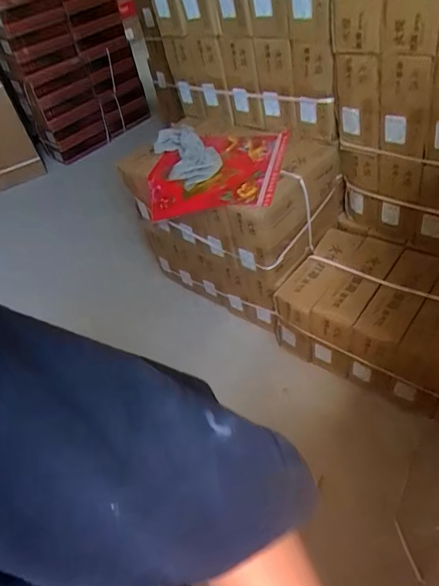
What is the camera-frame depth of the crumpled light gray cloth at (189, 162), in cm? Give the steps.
Edges: (162, 129), (195, 186)
Real size across the line of sight: about 22.3 cm
Apparent size = sqrt((195 - 162)^2 + (186 - 129)^2) = 66 px
Focal length: about 430 px
Distance from the camera = focal length * real size / apparent size = 430 * 22.3 / 66 = 145.3 cm
